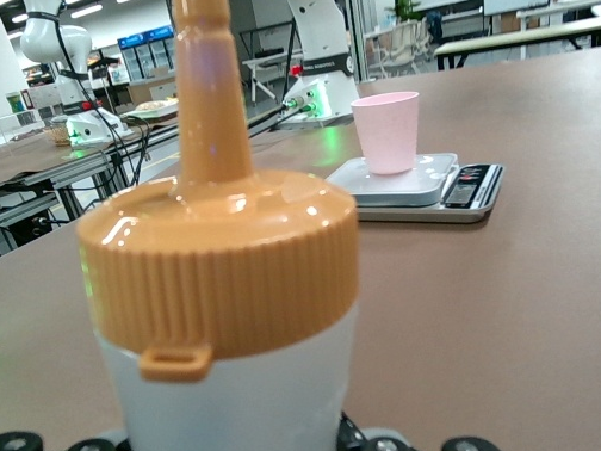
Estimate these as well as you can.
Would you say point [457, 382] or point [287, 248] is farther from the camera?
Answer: Looks like point [457, 382].
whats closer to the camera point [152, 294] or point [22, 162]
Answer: Point [152, 294], by the look of it.
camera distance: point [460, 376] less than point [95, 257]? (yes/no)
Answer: No.
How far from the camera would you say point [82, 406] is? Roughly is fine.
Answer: Close to 320 mm.
